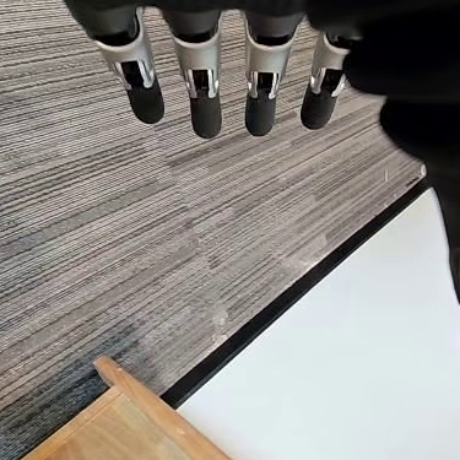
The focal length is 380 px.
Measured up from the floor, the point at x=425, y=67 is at 25 inches.
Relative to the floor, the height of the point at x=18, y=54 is 0 inches.
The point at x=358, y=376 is 12 inches above the floor.
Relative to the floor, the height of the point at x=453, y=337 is 15 inches.
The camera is 26 inches above the floor.
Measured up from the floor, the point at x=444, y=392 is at 16 inches.
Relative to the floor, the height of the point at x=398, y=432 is 15 inches.
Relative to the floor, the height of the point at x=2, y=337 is 0 inches.
